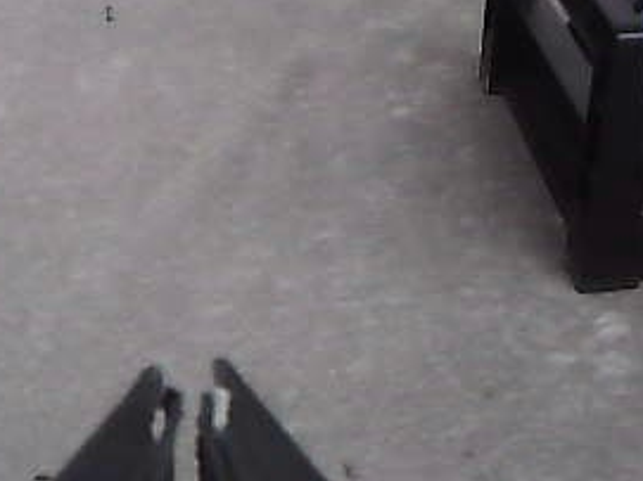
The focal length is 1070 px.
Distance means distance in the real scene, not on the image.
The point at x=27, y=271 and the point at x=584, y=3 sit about 7.0 inches from each other.
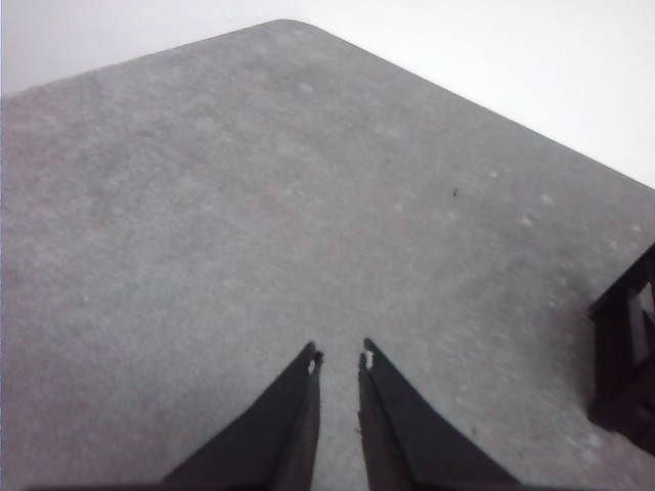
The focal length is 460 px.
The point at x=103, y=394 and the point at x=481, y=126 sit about 22.5 inches from each other.
